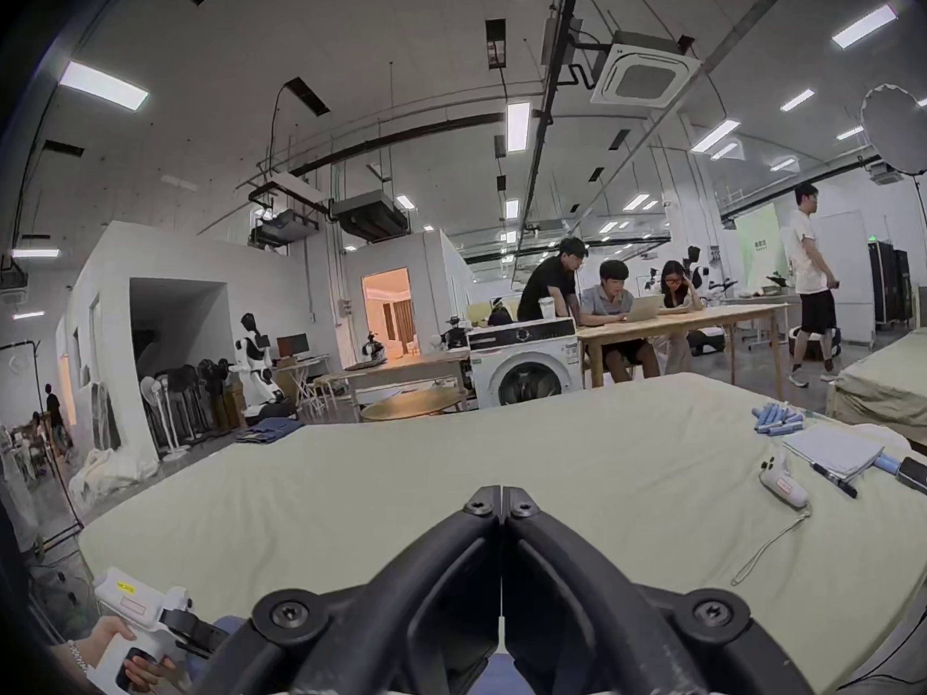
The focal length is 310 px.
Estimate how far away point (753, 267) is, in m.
3.798
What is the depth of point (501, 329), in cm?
162.4
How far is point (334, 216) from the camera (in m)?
4.899
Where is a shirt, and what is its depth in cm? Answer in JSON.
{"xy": [551, 273], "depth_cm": 230.8}
